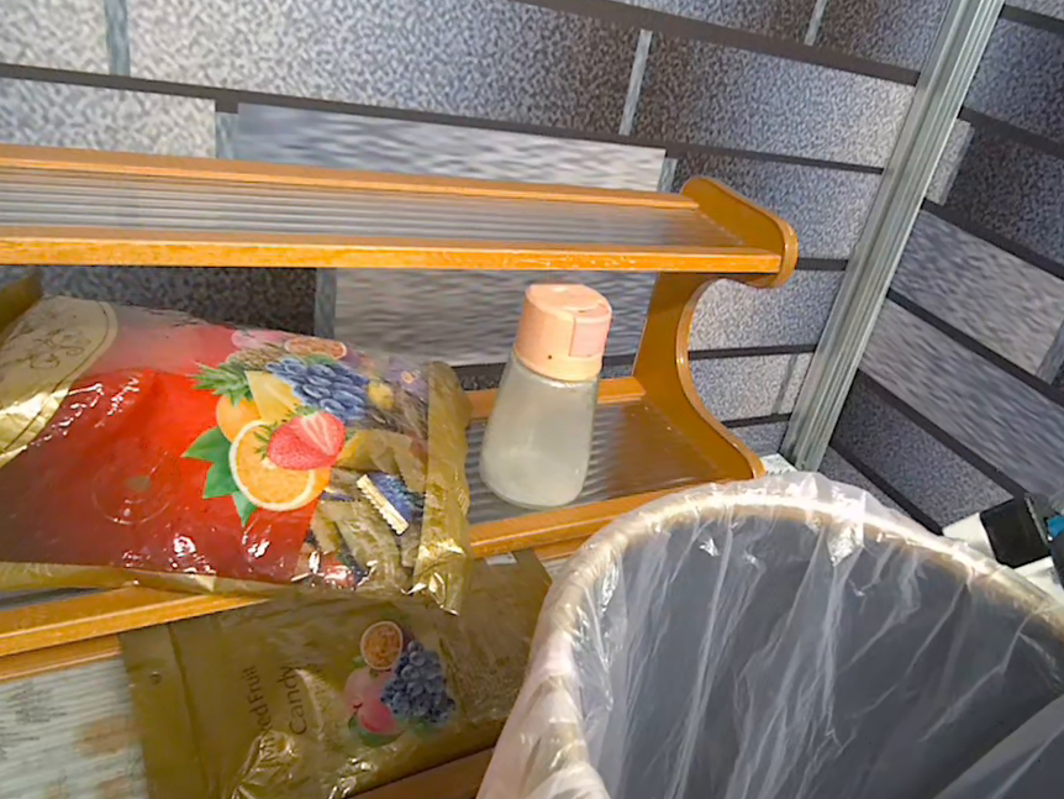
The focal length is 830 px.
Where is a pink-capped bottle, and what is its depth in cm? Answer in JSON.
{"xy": [543, 418], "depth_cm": 46.2}
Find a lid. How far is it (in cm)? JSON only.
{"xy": [568, 315], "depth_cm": 43.4}
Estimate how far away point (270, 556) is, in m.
0.356
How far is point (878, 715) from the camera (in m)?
0.366
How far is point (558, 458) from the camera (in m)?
0.477
